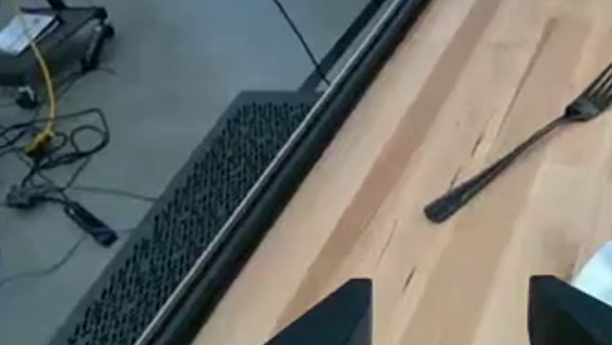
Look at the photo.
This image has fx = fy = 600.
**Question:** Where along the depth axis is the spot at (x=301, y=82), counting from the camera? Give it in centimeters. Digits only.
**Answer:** 218.1

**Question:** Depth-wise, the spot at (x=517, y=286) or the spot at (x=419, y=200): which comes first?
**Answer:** spot at (x=517, y=286)

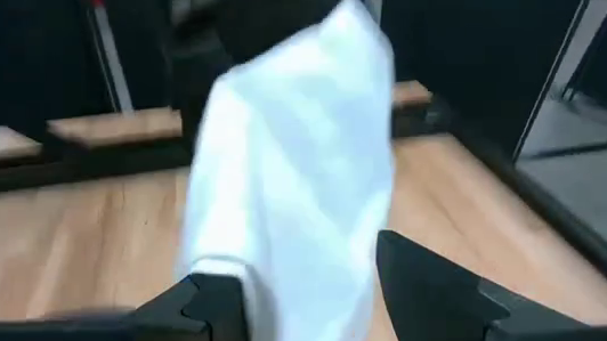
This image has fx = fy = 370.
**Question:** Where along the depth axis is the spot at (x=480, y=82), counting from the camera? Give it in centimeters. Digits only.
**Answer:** 150.7

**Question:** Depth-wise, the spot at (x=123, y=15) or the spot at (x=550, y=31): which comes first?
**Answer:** spot at (x=123, y=15)

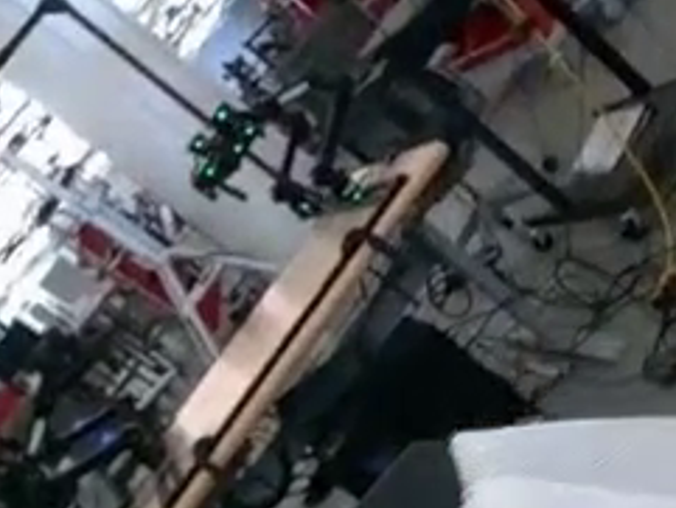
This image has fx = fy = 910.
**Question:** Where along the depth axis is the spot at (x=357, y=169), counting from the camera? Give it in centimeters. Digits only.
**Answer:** 293.9

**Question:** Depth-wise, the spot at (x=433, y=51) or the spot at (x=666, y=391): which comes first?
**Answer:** spot at (x=666, y=391)

